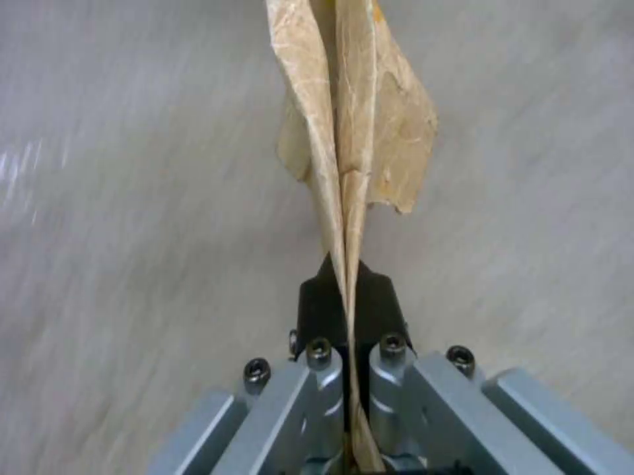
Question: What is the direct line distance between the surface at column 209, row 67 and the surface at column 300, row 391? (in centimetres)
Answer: I get 24.0 centimetres.

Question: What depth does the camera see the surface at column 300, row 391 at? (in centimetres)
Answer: The camera is 8.3 centimetres from the surface at column 300, row 391.

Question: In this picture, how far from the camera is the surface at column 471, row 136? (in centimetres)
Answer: Looks like 28.2 centimetres.

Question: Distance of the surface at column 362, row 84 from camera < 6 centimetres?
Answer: no

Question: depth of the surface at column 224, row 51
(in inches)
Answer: It's 10.8 inches away.

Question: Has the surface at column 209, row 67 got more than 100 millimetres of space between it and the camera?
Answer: yes

